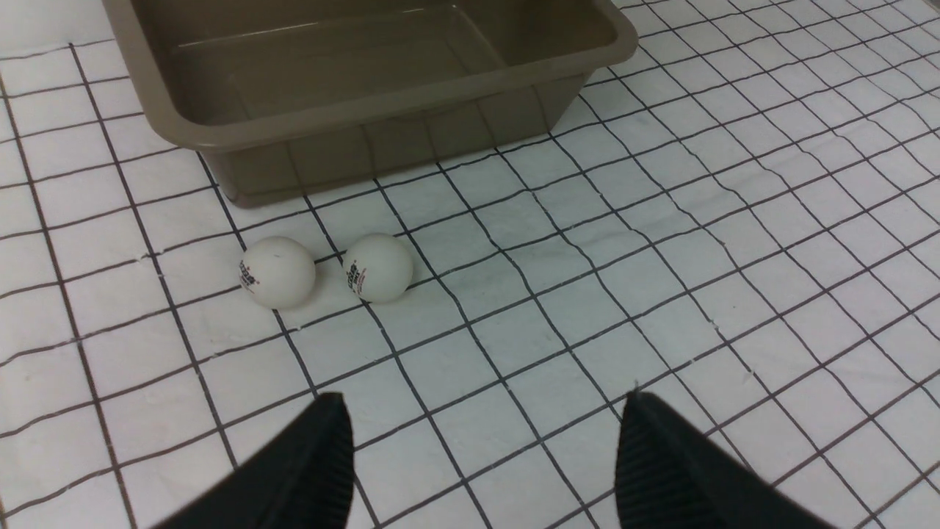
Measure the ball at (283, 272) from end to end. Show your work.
Actual size ≈ 3.9 cm
Endpoints: (240, 272), (315, 272)
Apparent size = 315 - 240 = 75 px
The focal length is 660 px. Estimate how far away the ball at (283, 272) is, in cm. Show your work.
Depth = focal length * actual size / apparent size = 660 * 3.9 / 75 = 34.3 cm
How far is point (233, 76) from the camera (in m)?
0.488
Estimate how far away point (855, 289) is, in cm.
46.8
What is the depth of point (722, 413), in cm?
39.1
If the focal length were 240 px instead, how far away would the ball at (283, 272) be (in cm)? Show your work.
Depth = focal length * actual size / apparent size = 240 * 3.9 / 75 = 12.5 cm
